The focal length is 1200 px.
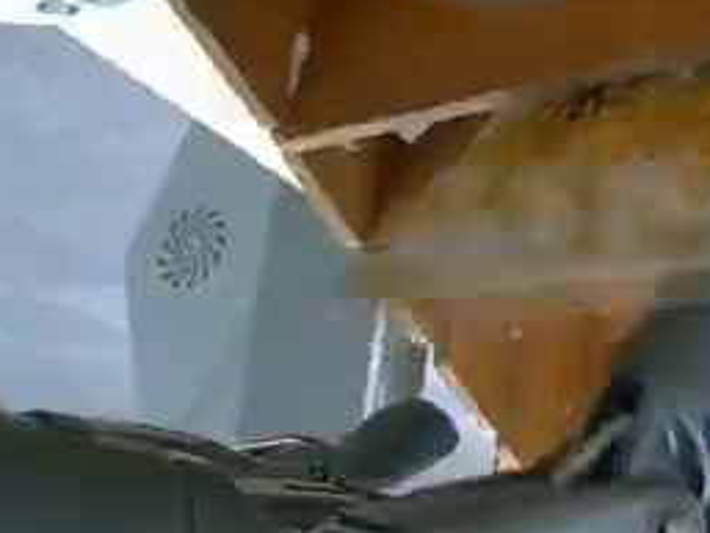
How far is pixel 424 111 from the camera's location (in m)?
0.16

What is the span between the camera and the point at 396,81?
0.552ft

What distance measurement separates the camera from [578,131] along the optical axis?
14.1 centimetres

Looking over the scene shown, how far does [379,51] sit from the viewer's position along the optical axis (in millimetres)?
173

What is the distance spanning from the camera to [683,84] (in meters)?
0.14

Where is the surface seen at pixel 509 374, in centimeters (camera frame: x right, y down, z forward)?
(3.0, 2.0, 22.3)

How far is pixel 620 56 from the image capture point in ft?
0.47

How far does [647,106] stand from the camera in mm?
138

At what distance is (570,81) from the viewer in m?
0.15

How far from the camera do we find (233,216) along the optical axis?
117.5cm

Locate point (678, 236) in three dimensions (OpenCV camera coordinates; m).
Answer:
(0.032, -0.003, 0.113)

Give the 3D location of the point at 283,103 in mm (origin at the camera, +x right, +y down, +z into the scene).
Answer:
(-10, -24, 180)
